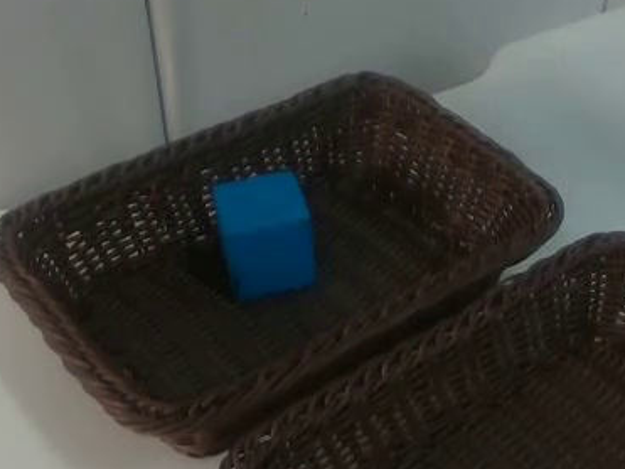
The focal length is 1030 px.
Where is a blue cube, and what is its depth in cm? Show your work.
Position in the image: (261, 211)
Opposite edges: (255, 176), (278, 292)
Size in the image = √((278 − 255)² + (292 − 176)²) = 118 px
Actual size ≈ 6.8 cm
Distance = focal length × actual size / size in the image = 1030 × 6.8 / 118 = 59.4 cm
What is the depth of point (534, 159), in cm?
74.1
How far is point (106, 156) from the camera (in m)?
0.704
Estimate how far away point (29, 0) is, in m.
0.605
